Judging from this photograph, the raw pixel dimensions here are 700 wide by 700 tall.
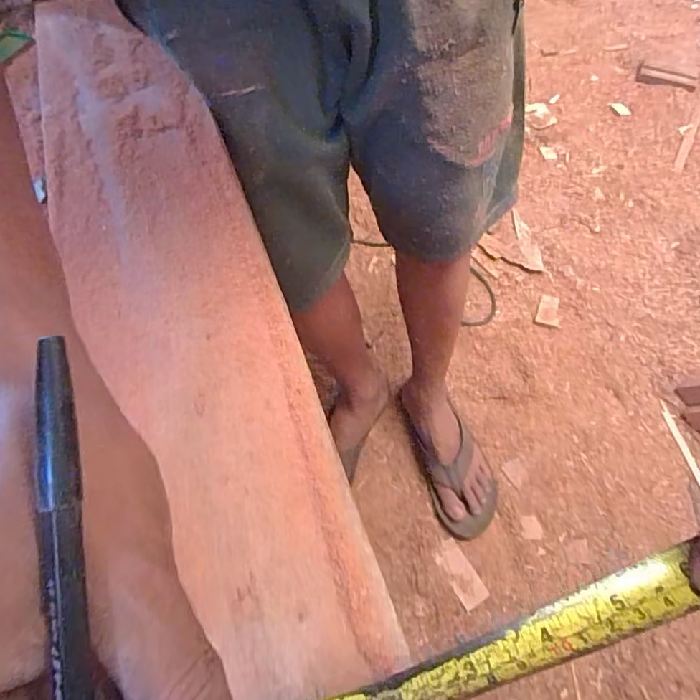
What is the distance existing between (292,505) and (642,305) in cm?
113.5

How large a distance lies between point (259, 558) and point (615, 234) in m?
1.305

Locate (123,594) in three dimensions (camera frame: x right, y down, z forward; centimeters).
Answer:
(-5.7, 5.9, 14.8)

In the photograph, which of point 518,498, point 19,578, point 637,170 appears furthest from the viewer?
point 637,170

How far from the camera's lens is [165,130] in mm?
378

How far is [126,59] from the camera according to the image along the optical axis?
16.55 inches

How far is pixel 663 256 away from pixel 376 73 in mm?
1092

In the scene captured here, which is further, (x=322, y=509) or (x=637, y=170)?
(x=637, y=170)

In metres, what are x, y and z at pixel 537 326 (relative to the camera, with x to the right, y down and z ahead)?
(0.391, -0.058, 1.111)

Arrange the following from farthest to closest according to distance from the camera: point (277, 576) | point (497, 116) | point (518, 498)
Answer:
point (518, 498)
point (497, 116)
point (277, 576)

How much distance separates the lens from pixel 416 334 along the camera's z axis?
814 mm

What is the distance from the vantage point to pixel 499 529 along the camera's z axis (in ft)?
3.142

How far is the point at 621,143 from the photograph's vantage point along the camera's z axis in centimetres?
149.5

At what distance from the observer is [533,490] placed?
38.53 inches

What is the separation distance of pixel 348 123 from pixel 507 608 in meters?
0.794

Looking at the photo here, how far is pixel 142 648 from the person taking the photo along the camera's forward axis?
14.9 cm

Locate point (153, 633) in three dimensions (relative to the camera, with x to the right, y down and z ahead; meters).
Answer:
(-0.049, 0.069, 0.150)

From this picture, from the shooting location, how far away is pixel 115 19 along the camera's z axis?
0.447 metres

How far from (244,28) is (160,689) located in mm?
389

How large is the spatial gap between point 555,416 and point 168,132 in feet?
2.860

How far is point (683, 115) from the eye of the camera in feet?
5.287

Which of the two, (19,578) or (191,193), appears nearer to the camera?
(19,578)

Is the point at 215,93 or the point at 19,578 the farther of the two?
the point at 215,93
